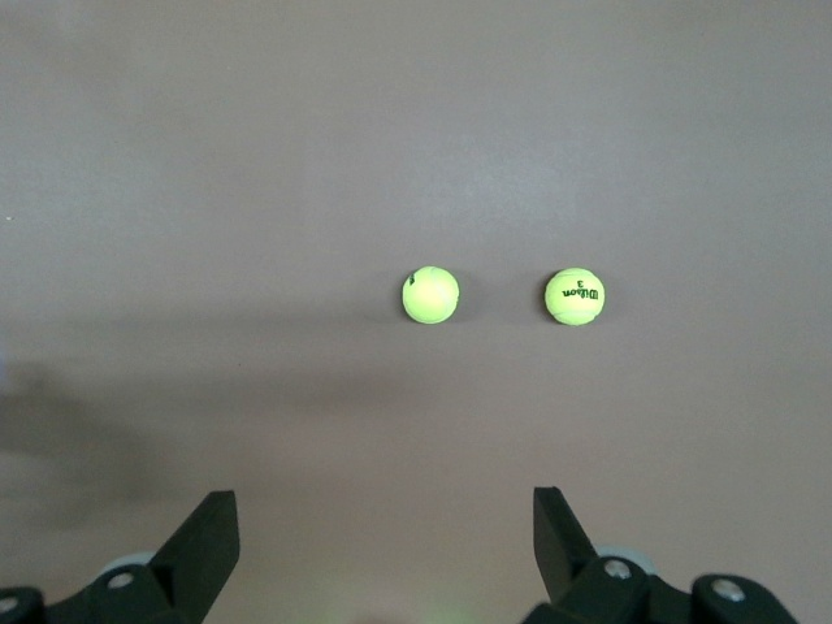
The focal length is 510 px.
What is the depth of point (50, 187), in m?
0.62
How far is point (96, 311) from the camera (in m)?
0.64
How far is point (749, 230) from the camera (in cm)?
61.8
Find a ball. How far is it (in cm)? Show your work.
Location: (432, 289)
Endpoints: (430, 267), (430, 323)
Size in pixels = 323 - 267 = 56 px
True size: about 6.4 cm
Depth = focal length * true size / size in pixels = 510 * 6.4 / 56 = 58.3 cm
